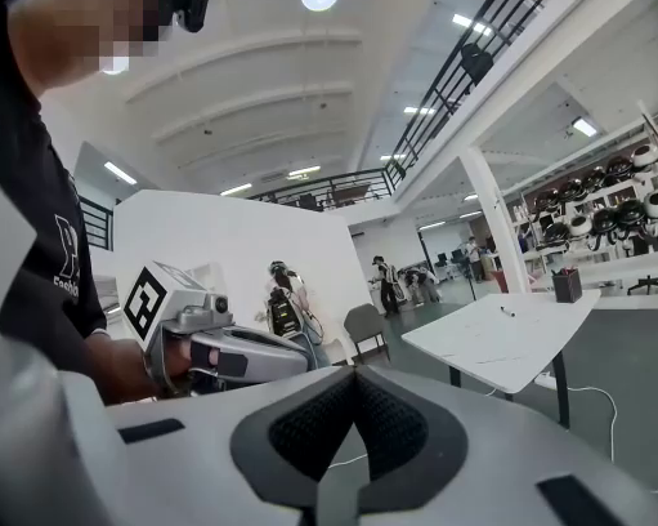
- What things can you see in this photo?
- A white table, a pen holder, a chair, people, shelves of headgear, a railing and grippers
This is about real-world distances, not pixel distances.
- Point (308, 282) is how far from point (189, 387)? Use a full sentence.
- A straight line from point (189, 387) to point (308, 282) would be 8.3 feet long.
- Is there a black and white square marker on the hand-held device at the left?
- Yes, there is.
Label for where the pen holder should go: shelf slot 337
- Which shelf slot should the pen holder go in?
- Shelf slot 337
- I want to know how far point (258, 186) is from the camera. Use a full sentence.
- In this image, the depth of point (258, 186) is roughly 24.0 feet.
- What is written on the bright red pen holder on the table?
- The pen holder is dark, not bright red, and no writing is readable on it.
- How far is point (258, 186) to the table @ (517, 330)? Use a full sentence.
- The straight-line distance between point (258, 186) and the table @ (517, 330) is 27.2 feet.
